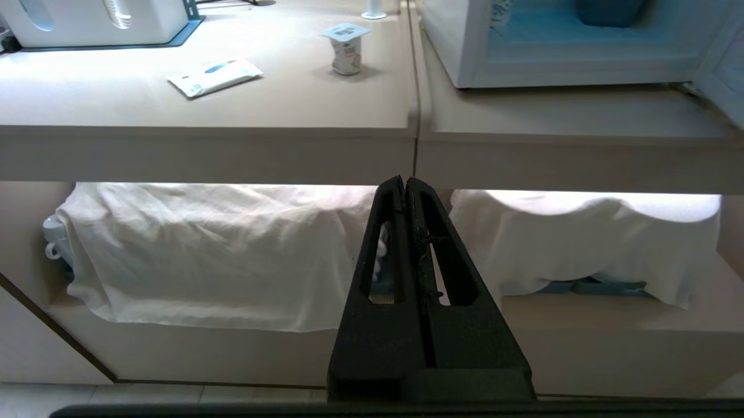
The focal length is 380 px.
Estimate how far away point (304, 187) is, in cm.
83.0
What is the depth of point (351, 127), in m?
0.494
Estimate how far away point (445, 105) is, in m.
0.535
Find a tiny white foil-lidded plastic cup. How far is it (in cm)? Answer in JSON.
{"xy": [344, 35], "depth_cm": 57.9}
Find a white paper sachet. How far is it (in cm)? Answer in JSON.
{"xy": [221, 74], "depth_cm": 60.5}
